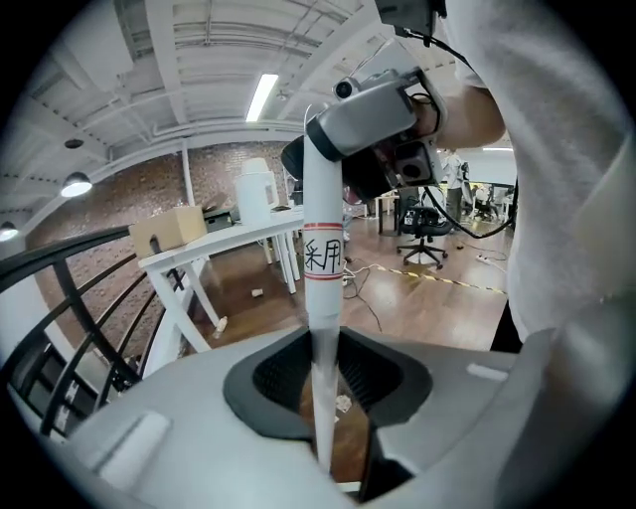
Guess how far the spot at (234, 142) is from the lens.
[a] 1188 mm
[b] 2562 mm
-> b
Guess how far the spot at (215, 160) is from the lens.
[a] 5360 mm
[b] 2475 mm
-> b
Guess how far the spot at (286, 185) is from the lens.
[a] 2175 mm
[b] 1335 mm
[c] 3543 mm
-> c
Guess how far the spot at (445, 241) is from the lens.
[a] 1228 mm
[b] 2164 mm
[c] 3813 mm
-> b
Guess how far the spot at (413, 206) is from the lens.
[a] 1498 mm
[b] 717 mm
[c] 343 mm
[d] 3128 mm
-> a
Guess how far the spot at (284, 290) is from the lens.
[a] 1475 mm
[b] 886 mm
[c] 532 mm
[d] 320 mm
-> a
